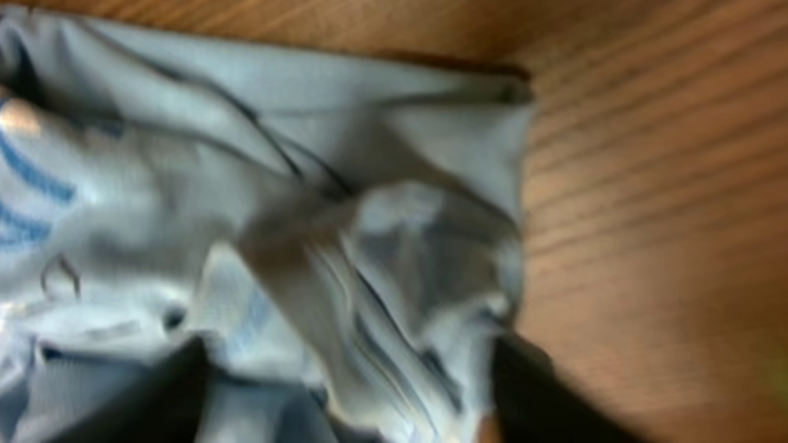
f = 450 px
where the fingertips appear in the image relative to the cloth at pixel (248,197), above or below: Below.
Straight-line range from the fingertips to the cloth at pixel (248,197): 7.5cm.
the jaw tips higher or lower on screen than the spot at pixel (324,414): Higher.
